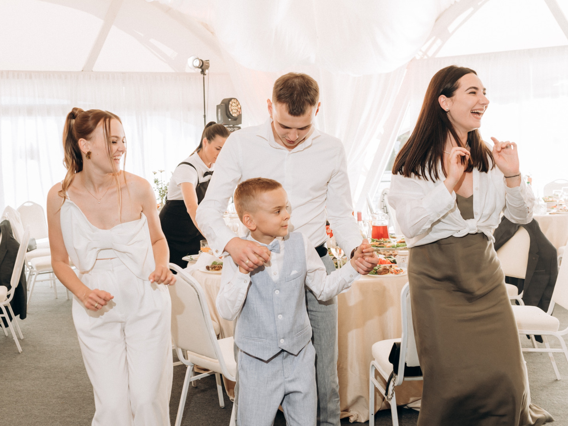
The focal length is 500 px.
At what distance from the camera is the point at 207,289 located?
3.01m

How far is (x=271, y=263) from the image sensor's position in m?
1.75

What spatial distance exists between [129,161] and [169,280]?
691 centimetres

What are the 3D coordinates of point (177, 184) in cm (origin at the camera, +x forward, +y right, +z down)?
(359, -77, -20)

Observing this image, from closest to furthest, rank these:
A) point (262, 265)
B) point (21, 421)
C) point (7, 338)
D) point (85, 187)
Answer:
1. point (262, 265)
2. point (85, 187)
3. point (21, 421)
4. point (7, 338)

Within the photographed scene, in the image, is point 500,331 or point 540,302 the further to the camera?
point 540,302

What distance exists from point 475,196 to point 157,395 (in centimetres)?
147

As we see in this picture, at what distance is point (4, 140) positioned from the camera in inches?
319

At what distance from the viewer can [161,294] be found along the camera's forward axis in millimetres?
2049

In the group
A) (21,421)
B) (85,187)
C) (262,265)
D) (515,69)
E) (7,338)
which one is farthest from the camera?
(515,69)

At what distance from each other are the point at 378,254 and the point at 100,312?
1.86 meters

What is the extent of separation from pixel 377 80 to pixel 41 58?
5.50 metres

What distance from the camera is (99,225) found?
2.03 meters

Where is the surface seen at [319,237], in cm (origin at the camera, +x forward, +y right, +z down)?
(196, 14, 9)

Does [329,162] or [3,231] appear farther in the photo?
[3,231]

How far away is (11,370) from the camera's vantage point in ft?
12.5

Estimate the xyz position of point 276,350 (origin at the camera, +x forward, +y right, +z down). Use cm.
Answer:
(172, -3, 47)

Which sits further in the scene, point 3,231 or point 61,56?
point 61,56

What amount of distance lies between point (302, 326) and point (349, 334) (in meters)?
1.02

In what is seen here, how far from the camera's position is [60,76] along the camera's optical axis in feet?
26.8

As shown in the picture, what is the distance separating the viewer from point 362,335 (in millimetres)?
2753

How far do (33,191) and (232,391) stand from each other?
658cm

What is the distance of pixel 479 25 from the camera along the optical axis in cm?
784
